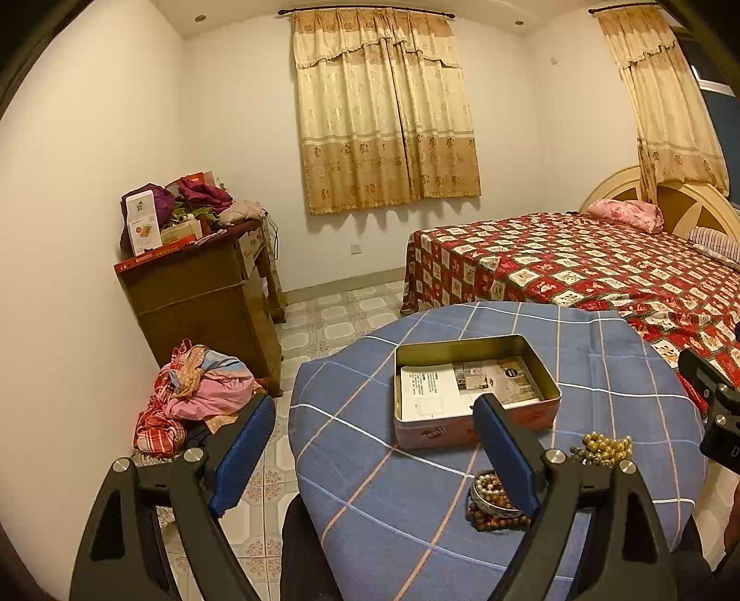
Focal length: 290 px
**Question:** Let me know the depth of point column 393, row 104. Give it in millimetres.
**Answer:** about 1812 millimetres

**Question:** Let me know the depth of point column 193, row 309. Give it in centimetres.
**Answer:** about 104.3 centimetres

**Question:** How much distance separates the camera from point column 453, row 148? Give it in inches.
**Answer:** about 81.4 inches

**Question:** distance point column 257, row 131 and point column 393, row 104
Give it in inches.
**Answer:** about 43.3 inches

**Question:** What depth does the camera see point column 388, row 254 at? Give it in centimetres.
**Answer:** about 245.0 centimetres

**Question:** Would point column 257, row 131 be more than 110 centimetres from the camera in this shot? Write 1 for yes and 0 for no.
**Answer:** 1

